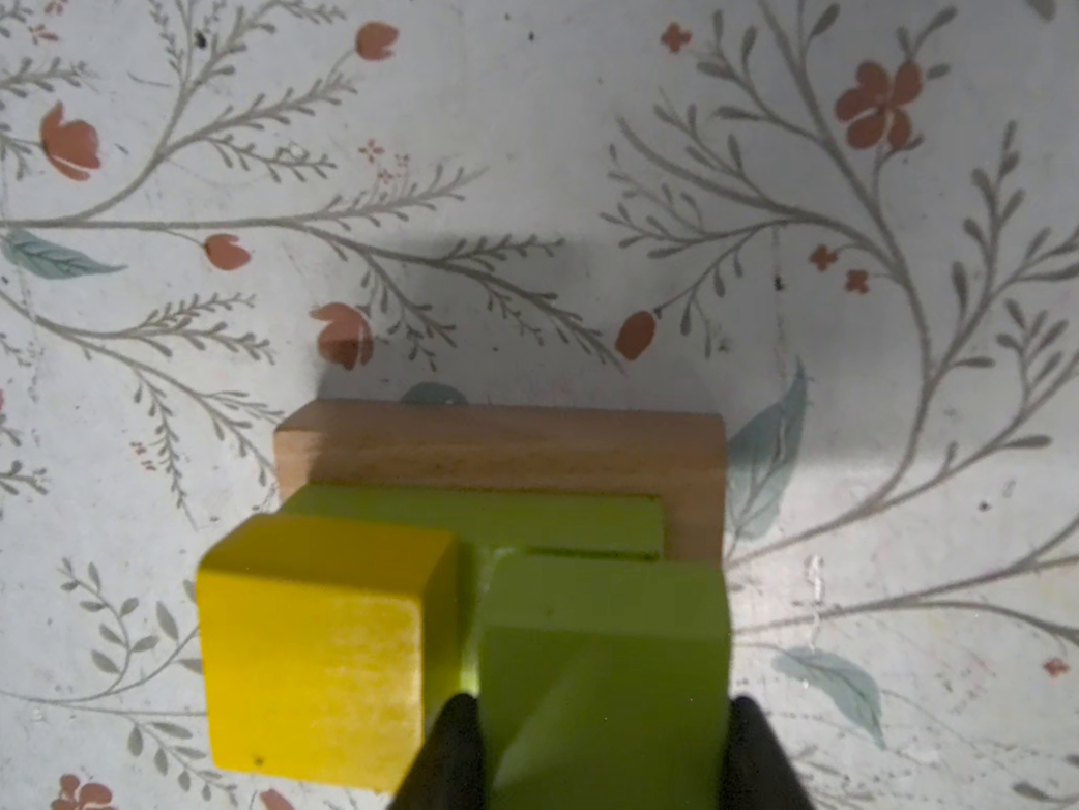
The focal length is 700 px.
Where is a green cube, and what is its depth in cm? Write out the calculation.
Position in the image: (603, 666)
Opposite edges: (480, 699), (726, 714)
Apparent size = √((726 - 480)² + (714 - 699)²) = 246 px
Physical size ≈ 2.9 cm
Distance = focal length · physical size / apparent size = 700 · 2.9 / 246 = 8.3 cm
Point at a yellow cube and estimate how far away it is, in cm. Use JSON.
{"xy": [326, 597], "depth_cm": 8.6}
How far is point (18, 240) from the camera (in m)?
0.127
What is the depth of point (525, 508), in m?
0.107
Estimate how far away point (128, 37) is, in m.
0.116
